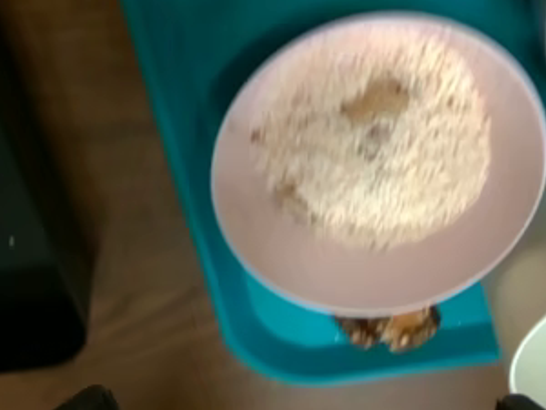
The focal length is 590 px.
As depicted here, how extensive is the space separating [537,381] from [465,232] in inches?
2.50

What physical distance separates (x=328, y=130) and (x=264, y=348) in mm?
126

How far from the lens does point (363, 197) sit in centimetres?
24.2

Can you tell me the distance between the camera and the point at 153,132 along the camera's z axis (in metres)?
0.251

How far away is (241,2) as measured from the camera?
0.725 feet

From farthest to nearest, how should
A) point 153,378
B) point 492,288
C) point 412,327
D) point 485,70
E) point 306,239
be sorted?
point 153,378 > point 412,327 > point 306,239 > point 492,288 > point 485,70

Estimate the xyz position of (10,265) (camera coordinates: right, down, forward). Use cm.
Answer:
(-12.3, 2.8, 28.3)

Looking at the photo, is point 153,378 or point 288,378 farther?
point 153,378

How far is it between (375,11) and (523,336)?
0.129 m

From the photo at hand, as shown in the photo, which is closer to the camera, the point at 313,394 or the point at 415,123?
the point at 415,123

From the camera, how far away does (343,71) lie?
22.7 cm

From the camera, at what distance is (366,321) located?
0.874 ft

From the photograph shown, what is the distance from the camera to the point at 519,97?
0.649 feet

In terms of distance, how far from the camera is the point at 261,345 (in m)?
0.301

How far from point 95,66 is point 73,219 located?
0.071 metres

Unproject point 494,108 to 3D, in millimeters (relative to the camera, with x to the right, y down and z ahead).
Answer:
(84, -37, 221)

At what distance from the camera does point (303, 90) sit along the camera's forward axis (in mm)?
231

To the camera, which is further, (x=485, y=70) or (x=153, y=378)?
(x=153, y=378)

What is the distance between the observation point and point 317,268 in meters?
0.251

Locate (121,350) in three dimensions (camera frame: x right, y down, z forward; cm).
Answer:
(-7.9, 7.7, 31.6)

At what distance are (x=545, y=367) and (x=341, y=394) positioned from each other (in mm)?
145

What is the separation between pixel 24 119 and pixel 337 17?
128mm

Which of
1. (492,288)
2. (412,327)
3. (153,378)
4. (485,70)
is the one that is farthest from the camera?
(153,378)
